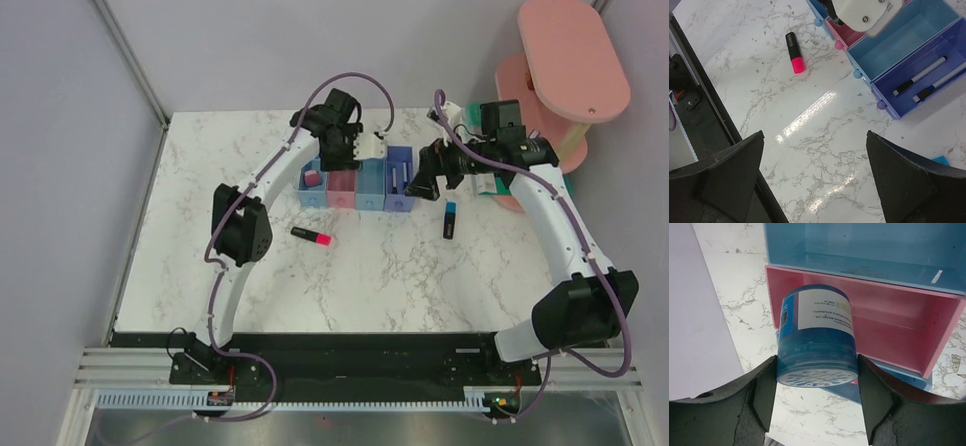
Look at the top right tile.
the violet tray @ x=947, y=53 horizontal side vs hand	Right
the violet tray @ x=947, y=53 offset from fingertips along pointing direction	8.6 inches
